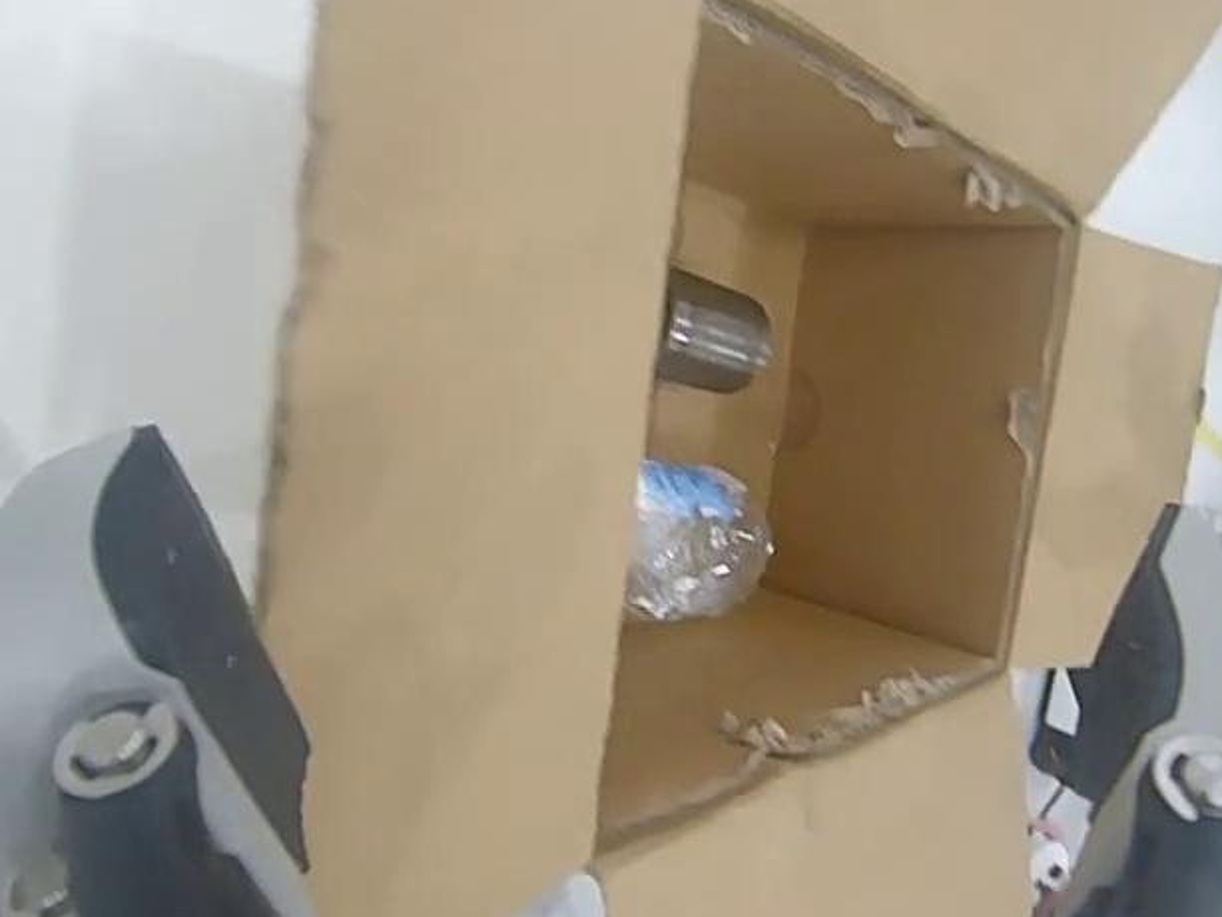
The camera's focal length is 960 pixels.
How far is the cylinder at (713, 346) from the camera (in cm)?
44.4
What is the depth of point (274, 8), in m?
0.312
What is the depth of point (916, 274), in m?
0.536
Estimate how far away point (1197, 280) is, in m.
0.536
